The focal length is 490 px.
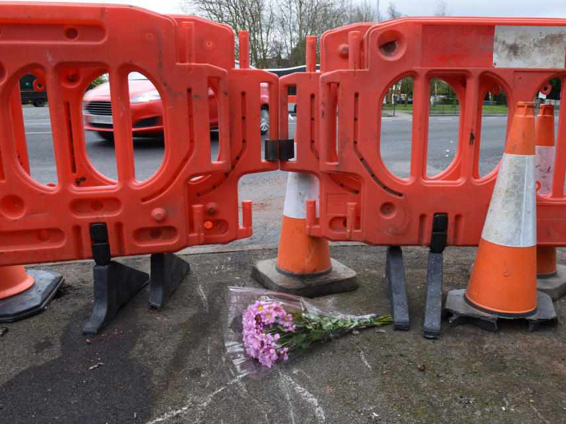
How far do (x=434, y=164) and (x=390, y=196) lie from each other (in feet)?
20.3

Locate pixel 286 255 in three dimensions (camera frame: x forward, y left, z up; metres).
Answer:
(3.63, -0.02, -0.32)

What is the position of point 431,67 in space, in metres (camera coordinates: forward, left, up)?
(2.93, -0.89, 0.87)

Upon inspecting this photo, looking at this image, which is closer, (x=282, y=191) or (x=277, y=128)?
(x=277, y=128)

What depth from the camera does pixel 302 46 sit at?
3822 centimetres

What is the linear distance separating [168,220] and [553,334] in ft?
7.86

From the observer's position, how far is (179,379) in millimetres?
2482

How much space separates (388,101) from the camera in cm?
4257

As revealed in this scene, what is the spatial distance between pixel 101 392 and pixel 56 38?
1894 millimetres

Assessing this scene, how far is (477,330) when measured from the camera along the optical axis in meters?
2.89

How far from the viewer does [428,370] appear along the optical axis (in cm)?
250

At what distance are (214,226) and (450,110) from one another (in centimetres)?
2916

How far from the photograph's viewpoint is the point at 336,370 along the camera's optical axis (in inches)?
99.5

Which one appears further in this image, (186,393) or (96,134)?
(96,134)

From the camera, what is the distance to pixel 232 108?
3082 millimetres

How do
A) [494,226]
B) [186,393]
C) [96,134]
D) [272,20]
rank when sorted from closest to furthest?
1. [186,393]
2. [494,226]
3. [96,134]
4. [272,20]

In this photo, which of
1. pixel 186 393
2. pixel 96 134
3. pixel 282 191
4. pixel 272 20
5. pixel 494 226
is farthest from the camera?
pixel 272 20

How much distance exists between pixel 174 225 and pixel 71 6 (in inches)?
53.0

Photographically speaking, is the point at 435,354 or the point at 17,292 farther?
the point at 17,292

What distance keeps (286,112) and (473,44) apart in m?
1.21

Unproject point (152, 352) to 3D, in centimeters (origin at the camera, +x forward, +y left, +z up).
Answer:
(274, 72, -78)

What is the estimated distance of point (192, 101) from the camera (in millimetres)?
2940

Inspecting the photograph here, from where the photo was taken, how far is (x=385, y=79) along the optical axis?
2.93 meters
